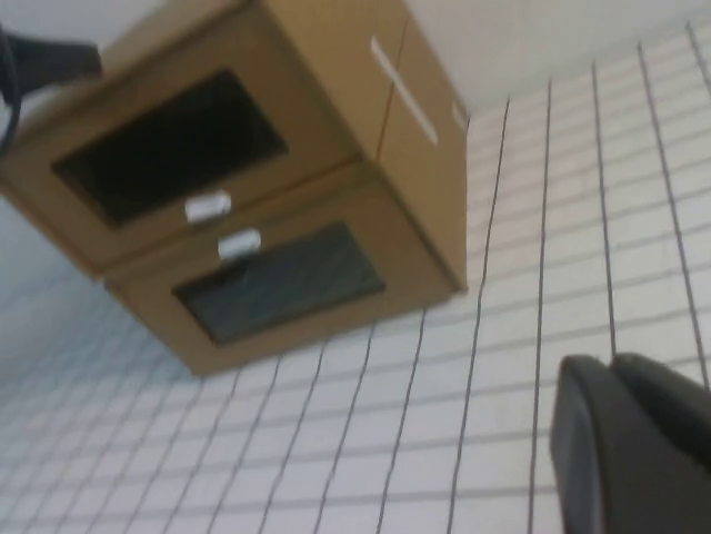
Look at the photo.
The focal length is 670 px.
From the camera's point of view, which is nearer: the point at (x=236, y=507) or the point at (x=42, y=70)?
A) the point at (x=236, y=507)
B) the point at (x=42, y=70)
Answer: B
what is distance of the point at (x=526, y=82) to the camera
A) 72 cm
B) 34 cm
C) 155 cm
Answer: A
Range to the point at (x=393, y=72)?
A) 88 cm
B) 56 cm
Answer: B
